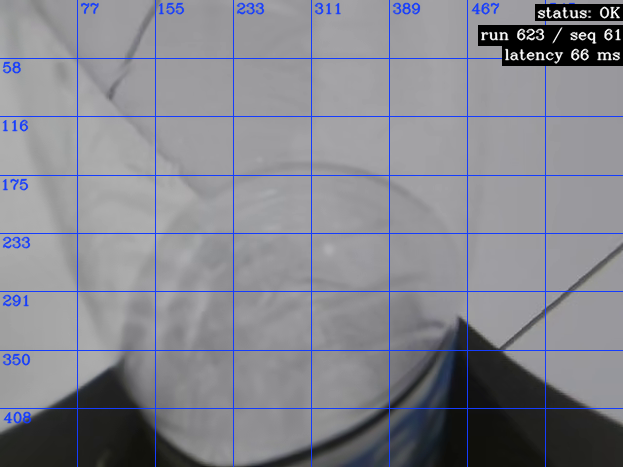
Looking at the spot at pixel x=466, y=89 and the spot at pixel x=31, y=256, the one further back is the spot at pixel x=466, y=89.
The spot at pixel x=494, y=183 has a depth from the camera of 13 in.
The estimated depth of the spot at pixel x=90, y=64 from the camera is 19 in.
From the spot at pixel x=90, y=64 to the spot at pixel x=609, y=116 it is 18 in.
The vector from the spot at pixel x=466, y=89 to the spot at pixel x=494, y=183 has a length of 3 in.
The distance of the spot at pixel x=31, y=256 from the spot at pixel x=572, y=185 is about 13 in.
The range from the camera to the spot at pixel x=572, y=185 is 12 in.
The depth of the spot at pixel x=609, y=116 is 11 in.
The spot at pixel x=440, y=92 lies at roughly 13 in from the camera.
